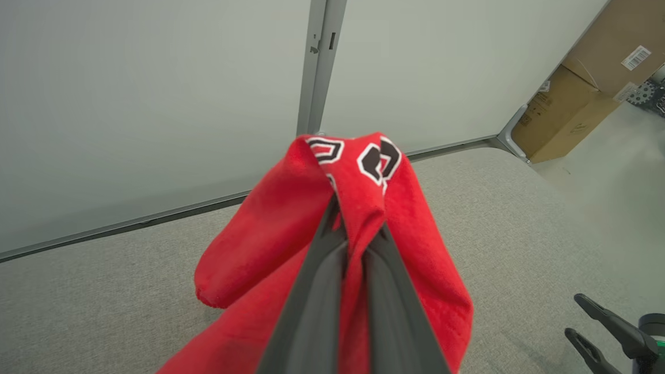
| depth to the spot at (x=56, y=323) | 26 centimeters |
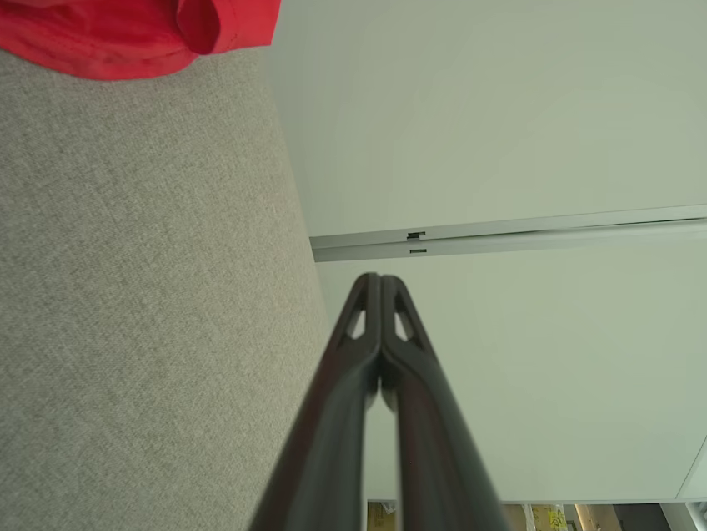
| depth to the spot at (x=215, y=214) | 24 centimeters |
